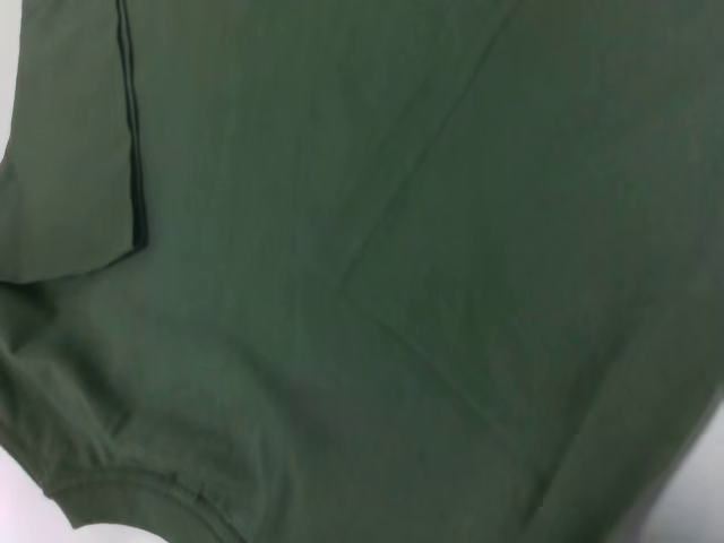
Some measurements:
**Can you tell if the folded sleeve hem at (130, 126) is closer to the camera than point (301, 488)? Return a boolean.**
False

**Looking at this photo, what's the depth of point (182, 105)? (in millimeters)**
354

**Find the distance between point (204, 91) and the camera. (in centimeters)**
34.5

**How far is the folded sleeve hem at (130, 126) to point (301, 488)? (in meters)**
0.224

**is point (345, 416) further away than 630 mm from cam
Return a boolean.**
False

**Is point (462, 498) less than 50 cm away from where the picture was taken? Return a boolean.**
True

